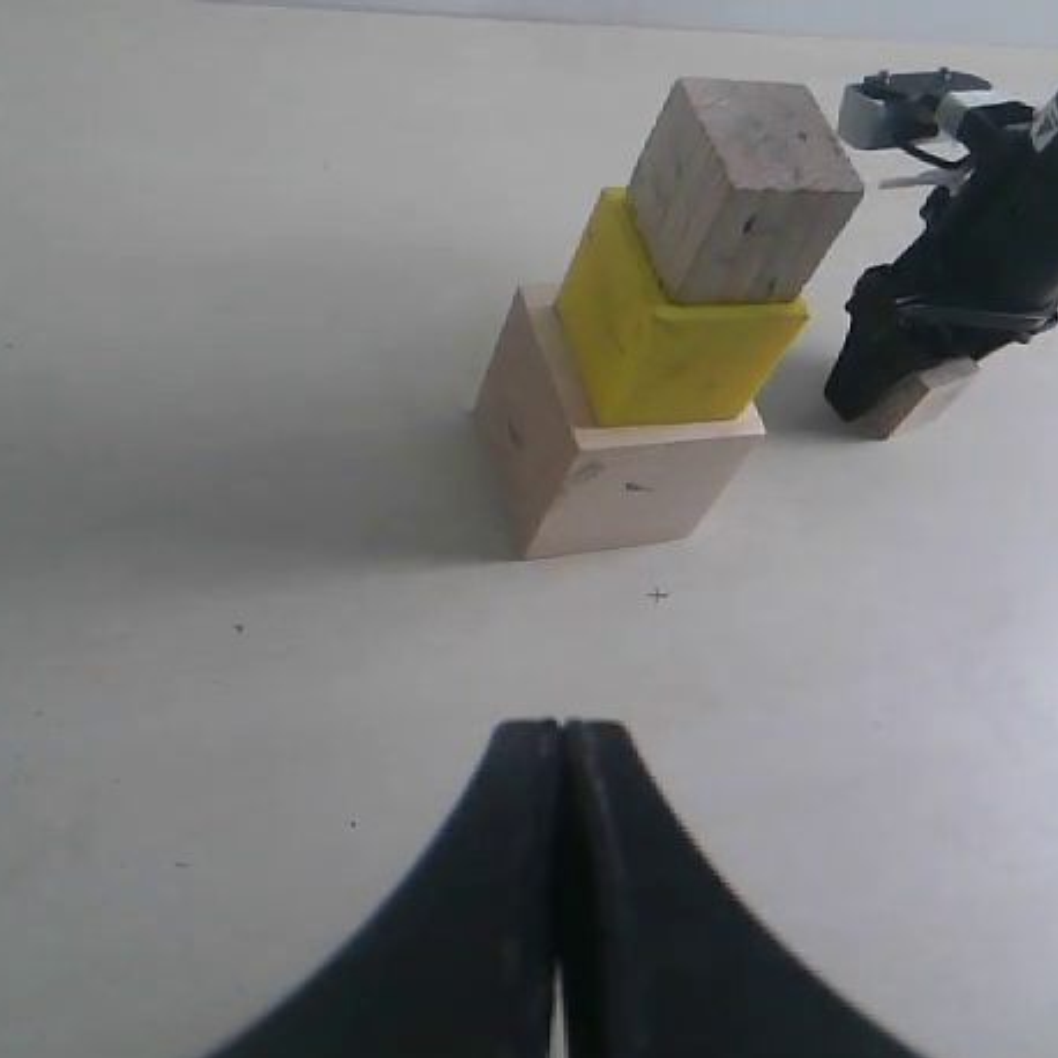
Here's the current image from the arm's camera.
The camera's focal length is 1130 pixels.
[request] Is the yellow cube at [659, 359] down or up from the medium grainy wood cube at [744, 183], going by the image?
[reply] down
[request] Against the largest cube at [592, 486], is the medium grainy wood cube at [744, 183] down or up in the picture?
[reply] up
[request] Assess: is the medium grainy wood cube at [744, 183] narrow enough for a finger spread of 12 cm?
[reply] yes
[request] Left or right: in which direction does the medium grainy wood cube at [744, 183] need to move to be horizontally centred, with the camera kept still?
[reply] left
